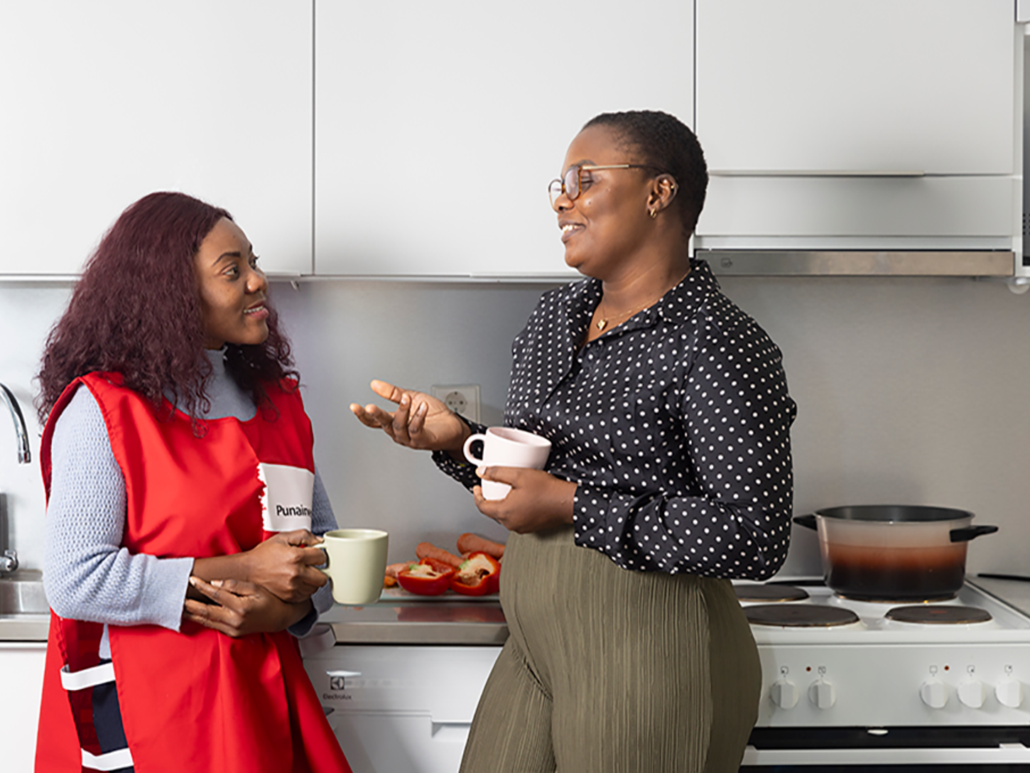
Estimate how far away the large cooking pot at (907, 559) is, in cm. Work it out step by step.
Opposite edges: (795, 524), (993, 525)
True size ≈ 35.8 cm
Size in the image = √((993 − 795)² + (525 − 524)²) = 198 px
Focal length ≈ 1040 px
Depth = focal length × true size / size in the image = 1040 × 35.8 / 198 = 188.0 cm
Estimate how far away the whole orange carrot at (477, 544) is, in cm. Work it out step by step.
Opposite edges: (456, 544), (505, 547)
True size ≈ 9.6 cm
Size in the image = √((505 − 456)² + (547 − 544)²) = 49 px
Depth = focal length × true size / size in the image = 1040 × 9.6 / 49 = 203.8 cm
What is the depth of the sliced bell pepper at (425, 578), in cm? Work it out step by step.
Opposite edges: (397, 574), (450, 585)
True size ≈ 9.7 cm
Size in the image = √((450 − 397)² + (585 − 574)²) = 54 px
Depth = focal length × true size / size in the image = 1040 × 9.7 / 54 = 186.8 cm
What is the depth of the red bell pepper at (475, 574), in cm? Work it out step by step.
Opposite edges: (452, 574), (500, 574)
True size ≈ 8.5 cm
Size in the image = 500 − 452 = 48 px
Depth = focal length × true size / size in the image = 1040 × 8.5 / 48 = 184.2 cm
